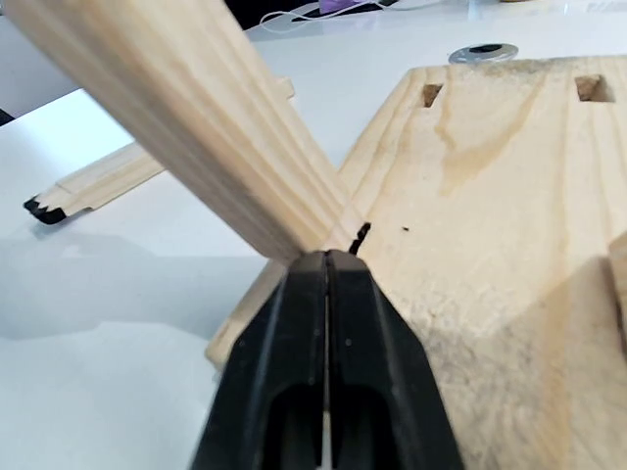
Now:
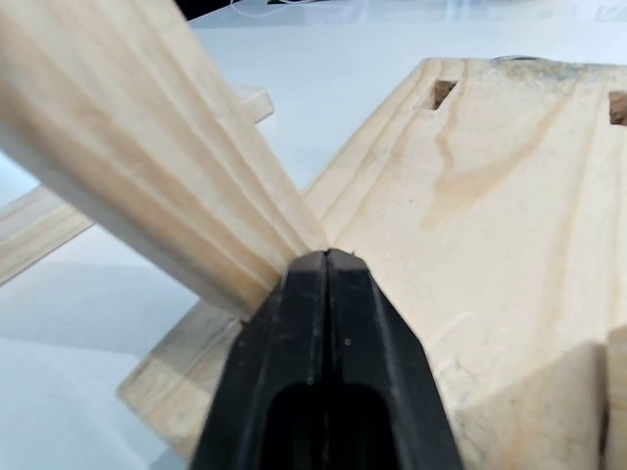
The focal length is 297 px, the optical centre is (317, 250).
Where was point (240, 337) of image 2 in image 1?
on the gripper
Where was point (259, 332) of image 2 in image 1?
on the gripper
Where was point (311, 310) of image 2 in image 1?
on the gripper
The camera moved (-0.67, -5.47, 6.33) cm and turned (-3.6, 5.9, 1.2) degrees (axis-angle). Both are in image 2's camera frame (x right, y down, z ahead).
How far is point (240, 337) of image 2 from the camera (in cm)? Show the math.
Match in image 1: it moves with the camera, so can't triangulate
Estimated depth ~ 6.4 cm
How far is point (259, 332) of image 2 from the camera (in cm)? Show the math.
Match in image 1: it moves with the camera, so can't triangulate
Estimated depth ~ 6.4 cm
